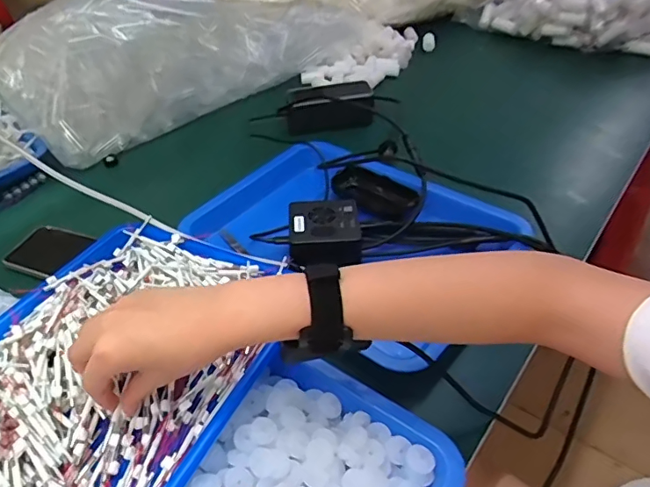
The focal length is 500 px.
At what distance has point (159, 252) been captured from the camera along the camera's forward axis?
0.509 meters

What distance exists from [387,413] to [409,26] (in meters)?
0.874

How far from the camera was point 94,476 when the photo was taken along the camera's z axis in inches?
13.38

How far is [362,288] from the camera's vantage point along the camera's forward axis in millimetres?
348

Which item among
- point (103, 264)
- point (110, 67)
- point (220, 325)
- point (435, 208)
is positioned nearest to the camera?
point (220, 325)

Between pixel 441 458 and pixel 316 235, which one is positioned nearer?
pixel 441 458

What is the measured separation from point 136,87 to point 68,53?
11.1 centimetres

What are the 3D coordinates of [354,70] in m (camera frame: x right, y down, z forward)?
(0.047, -0.308, 0.941)

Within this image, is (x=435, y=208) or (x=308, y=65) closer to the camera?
(x=435, y=208)

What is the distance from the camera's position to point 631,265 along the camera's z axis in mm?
1372

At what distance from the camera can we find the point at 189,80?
0.781 metres

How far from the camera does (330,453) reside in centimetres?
38.2

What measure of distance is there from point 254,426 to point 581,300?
246 millimetres

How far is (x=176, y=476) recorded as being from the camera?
1.139ft

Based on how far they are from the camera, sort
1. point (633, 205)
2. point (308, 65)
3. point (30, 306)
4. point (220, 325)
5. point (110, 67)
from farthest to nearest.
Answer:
point (633, 205)
point (308, 65)
point (110, 67)
point (30, 306)
point (220, 325)

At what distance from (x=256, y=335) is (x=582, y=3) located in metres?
0.970

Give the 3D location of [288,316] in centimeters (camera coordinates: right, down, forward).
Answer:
(-2.5, 4.9, 33.0)

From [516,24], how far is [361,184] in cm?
62.6

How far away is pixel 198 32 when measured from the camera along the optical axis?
814 mm

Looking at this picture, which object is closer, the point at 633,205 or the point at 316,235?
the point at 316,235

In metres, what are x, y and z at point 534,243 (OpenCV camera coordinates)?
(0.215, 0.002, 0.560)

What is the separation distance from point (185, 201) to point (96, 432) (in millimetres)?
483

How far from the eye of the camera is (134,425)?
37.2cm
